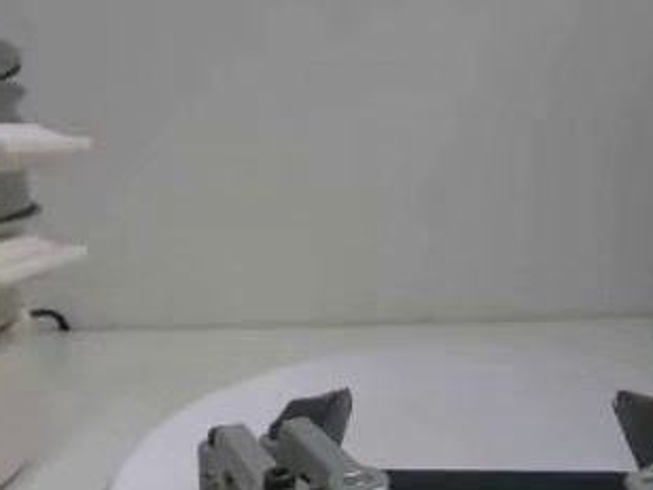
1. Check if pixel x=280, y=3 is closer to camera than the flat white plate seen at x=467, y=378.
No.
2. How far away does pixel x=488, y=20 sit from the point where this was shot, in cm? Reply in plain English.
Measured from the camera, pixel x=488, y=20 is 63.7cm away.
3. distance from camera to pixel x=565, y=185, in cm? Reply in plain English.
Seen from the camera, pixel x=565, y=185 lies at a depth of 65.9cm.
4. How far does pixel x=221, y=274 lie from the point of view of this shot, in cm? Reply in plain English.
Looking through the camera, pixel x=221, y=274 is about 71.4cm away.
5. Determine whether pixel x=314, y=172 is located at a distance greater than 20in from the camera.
Yes.
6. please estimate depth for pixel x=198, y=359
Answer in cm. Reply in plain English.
From where the picture was taken, pixel x=198, y=359 is about 62.7cm away.
